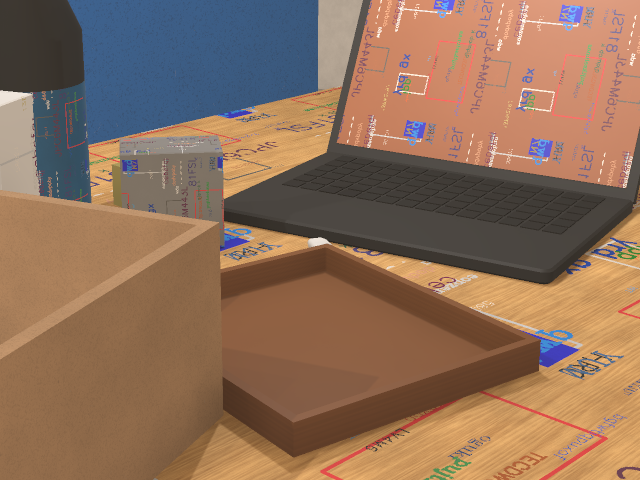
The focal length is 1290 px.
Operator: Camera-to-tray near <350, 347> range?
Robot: 0.845 m
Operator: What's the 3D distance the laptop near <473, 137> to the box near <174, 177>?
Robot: 0.323 m
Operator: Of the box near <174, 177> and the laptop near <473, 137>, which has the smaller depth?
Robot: the box
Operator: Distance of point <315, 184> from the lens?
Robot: 1.157 m
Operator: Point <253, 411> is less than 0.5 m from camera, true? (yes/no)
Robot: no
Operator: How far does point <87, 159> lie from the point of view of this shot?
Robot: 0.939 m
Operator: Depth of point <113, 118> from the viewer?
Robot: 1.553 m
